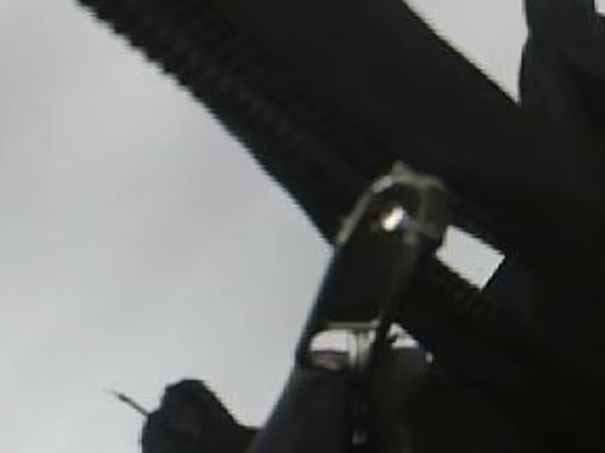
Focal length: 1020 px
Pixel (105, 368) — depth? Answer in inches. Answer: 12 in.
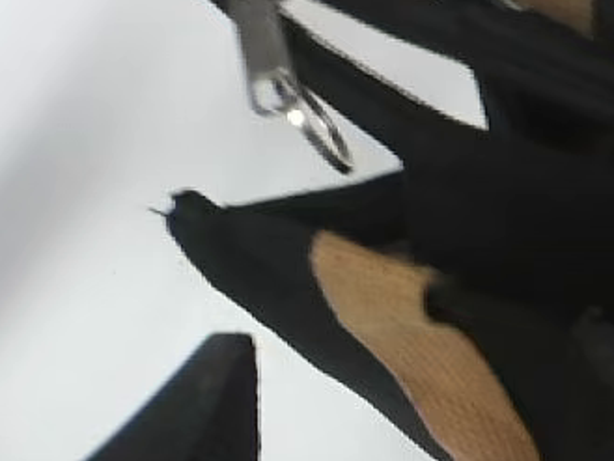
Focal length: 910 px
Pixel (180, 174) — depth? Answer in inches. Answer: 16 in.
